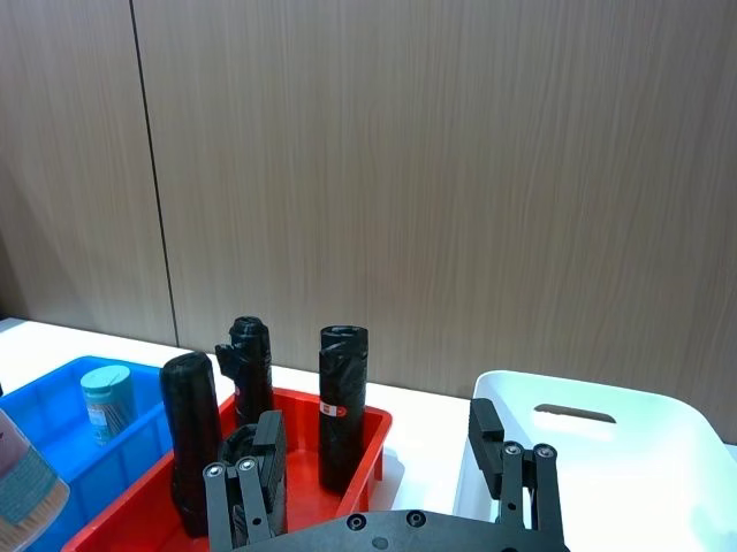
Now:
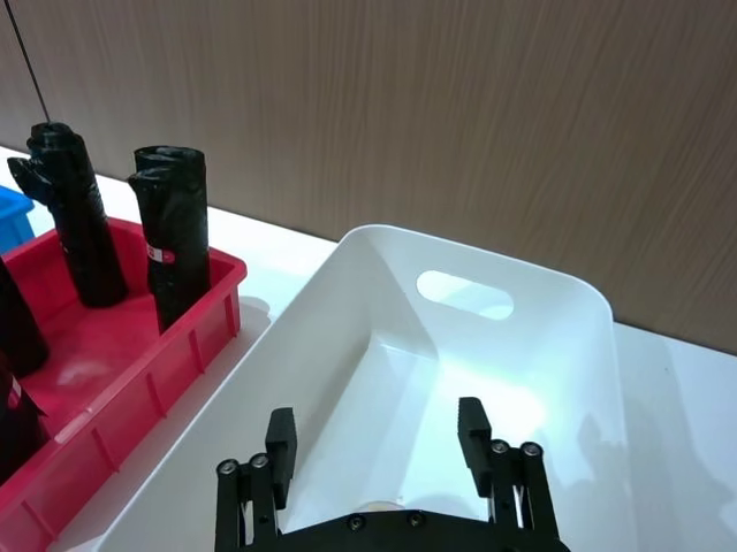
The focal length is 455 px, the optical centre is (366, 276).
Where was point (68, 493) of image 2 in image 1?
out of view
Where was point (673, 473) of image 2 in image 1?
out of view
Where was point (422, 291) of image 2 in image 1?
[536, 420]
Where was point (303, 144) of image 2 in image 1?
[400, 314]
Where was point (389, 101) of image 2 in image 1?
[472, 276]
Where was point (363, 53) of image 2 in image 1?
[450, 245]
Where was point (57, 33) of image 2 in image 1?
[197, 249]
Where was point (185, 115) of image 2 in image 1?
[299, 300]
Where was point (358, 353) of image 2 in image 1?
hidden
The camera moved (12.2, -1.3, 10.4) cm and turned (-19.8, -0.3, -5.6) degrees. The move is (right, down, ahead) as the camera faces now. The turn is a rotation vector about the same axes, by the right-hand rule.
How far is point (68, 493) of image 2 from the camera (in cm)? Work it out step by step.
In image 1: out of view, so can't triangulate
Depth by eye ≈ 26.4 cm
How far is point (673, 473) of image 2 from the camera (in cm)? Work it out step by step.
In image 1: out of view, so can't triangulate
Depth by eye ≈ 34.8 cm
